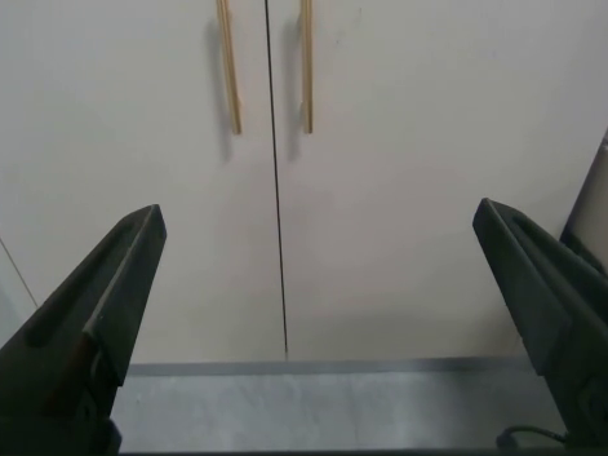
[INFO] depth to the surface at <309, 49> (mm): 414
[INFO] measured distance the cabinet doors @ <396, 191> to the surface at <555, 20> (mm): 241
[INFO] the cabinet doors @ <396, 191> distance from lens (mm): 548
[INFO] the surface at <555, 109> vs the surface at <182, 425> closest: surface at <555, 109>
